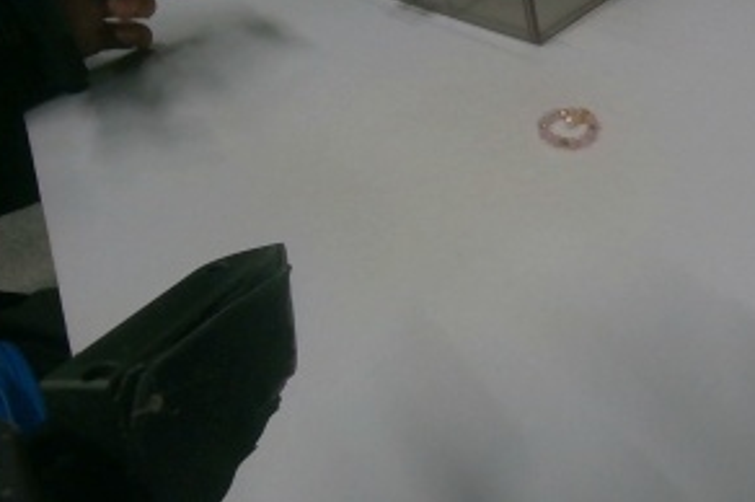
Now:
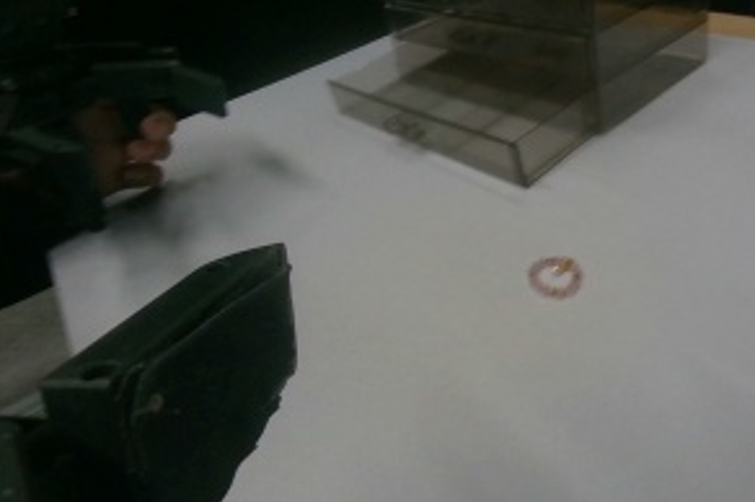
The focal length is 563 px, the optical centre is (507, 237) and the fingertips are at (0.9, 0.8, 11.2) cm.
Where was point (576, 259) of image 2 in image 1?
[593, 111]
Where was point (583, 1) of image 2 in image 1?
out of view
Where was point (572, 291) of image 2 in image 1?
[587, 141]
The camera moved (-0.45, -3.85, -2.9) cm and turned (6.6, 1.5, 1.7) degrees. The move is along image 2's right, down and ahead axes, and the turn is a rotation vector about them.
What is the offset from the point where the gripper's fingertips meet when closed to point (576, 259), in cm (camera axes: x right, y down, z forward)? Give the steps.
Match in image 1: (593, 111)
Lens distortion: small
With the camera's turn undone = (593, 111) rotated by (-6.6, -1.5, -1.7) degrees = (574, 176)
Shift in y = 176 - 259 = -83 px
Pixels from centre = 176 - 237 = -61 px
Depth = (focal length * move down - pixels from centre * move ahead) / shift = (563 * (-3.85) - (-61) * (-2.9)) / (-83) = (-2167.55 - 176.9) / (-83) = -2344.45 / (-83) = 28.2 cm
Right of the camera = (x - centre x) * depth / focal length = (576 - 507) * 28.2 / 563 = 3.5 cm
Down from the camera = (y - centre y) * depth / focal length = (259 - 237) * 28.2 / 563 = 1.1 cm
From the fingertips = (right, down, depth) - fingertips = (3.5, 1.1, 28.2) - (0.9, 0.8, 11.2) = (2.6, 0.3, 17.0) cm
Between the fingers? no
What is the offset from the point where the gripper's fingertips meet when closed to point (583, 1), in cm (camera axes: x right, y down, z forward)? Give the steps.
Match in image 1: out of view, so can't triangulate
Depth: about 32.6 cm
Right of the camera = (x - centre x) * depth / focal length = (583 - 507) * 32.6 / 563 = 4.4 cm
Down from the camera = (y - centre y) * depth / focal length = (1 - 237) * 32.6 / 563 = -13.7 cm
From the fingertips = (right, down, depth) - fingertips = (4.4, -13.7, 32.6) - (0.9, 0.8, 11.2) = (3.5, -14.5, 21.4) cm
Between the fingers? no
